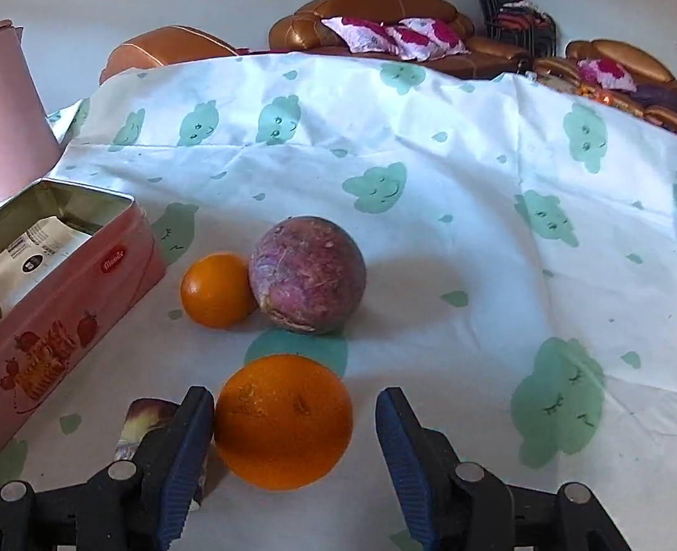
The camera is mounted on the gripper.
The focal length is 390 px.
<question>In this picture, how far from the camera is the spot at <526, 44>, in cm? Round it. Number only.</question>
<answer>294</answer>
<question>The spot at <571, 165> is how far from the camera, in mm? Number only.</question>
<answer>275</answer>
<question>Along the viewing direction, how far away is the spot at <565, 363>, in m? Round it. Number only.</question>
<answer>0.14</answer>
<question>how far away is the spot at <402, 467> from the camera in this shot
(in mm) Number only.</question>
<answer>88</answer>
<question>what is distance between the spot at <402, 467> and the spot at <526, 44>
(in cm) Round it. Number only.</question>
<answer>412</answer>
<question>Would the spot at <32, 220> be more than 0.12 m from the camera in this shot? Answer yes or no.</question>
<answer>Yes.</answer>
